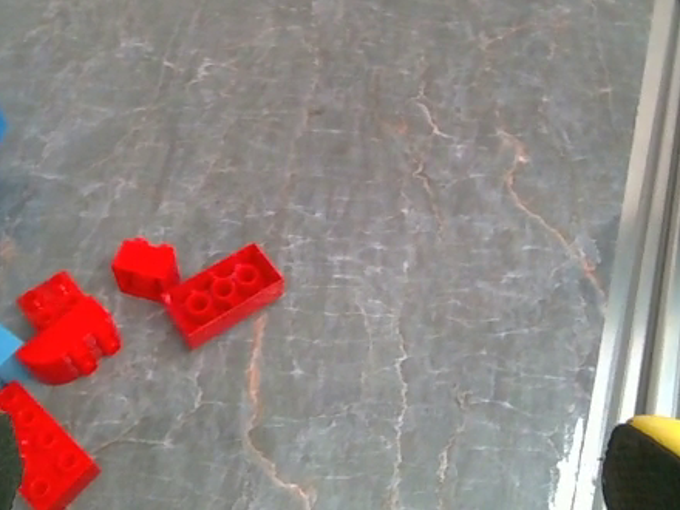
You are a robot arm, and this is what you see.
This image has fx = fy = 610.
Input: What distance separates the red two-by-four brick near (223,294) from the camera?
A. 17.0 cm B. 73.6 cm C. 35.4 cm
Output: C
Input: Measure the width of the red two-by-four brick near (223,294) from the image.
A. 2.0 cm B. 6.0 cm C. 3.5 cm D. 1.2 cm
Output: C
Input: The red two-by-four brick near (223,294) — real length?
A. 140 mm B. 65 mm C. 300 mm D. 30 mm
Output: B
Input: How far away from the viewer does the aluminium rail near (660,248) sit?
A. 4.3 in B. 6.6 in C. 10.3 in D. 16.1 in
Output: D
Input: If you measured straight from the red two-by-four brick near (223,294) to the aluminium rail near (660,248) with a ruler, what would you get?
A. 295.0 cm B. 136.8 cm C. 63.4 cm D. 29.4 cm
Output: D
